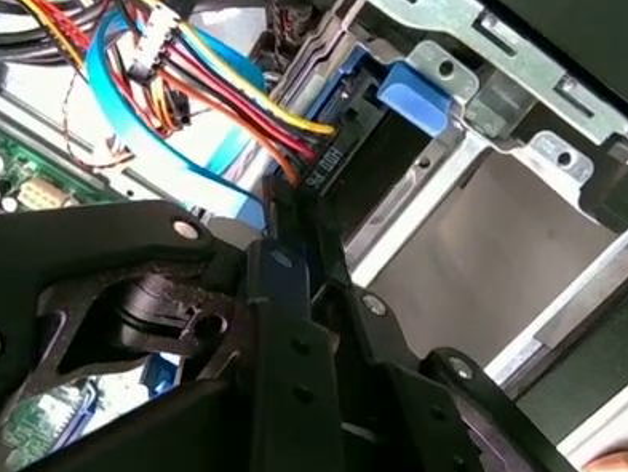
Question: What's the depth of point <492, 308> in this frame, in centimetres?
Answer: approximately 22.3 centimetres

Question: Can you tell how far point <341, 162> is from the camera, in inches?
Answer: approximately 6.2 inches

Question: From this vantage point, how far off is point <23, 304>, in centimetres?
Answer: approximately 7.6 centimetres

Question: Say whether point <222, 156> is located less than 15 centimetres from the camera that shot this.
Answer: no

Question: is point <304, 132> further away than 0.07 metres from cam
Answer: yes

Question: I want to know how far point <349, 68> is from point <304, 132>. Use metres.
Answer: approximately 0.020 metres

